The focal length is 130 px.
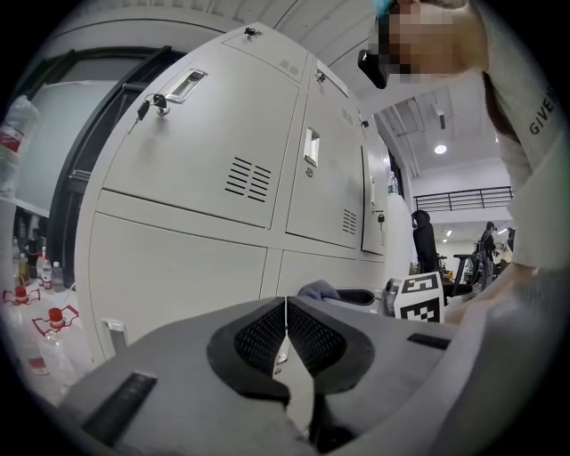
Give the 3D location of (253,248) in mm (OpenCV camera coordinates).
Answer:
(-51, 33, 204)

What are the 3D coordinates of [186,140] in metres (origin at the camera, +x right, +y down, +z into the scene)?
(-0.145, -0.127, 0.148)

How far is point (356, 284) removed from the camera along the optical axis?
377 mm

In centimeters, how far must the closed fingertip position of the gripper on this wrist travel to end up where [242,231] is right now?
12.2

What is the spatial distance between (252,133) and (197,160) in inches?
4.34

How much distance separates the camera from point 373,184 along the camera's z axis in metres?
0.445

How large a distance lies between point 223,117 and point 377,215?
509mm

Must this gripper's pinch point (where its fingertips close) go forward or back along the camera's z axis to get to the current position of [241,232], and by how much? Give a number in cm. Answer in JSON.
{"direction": "forward", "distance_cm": 8.5}

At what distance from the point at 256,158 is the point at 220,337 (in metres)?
0.237

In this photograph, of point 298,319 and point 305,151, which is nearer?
point 298,319

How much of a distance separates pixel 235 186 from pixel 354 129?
0.566m

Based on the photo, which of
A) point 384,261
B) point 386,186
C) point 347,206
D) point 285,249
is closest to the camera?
point 285,249

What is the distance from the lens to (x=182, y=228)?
14.9cm

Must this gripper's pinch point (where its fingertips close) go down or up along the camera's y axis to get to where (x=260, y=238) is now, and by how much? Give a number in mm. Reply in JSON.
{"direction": "up", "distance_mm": 36}

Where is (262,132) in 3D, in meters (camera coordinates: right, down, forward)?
(-0.044, -0.178, 0.218)

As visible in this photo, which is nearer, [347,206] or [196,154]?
[196,154]

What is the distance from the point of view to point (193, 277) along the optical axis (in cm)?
15.3

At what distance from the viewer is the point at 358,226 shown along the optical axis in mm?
388

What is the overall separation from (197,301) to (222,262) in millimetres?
67

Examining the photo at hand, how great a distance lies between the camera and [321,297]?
0.215m

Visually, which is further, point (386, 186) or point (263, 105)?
point (386, 186)

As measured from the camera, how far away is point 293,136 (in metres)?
0.259

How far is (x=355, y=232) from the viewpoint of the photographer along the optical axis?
37.6cm

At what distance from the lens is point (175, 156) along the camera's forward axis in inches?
5.58

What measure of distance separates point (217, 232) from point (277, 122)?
0.246 m

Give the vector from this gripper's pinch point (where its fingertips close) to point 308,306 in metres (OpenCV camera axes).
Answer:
(0.009, 0.005, -0.020)

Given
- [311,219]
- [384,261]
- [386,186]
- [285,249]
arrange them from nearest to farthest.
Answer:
1. [285,249]
2. [311,219]
3. [384,261]
4. [386,186]
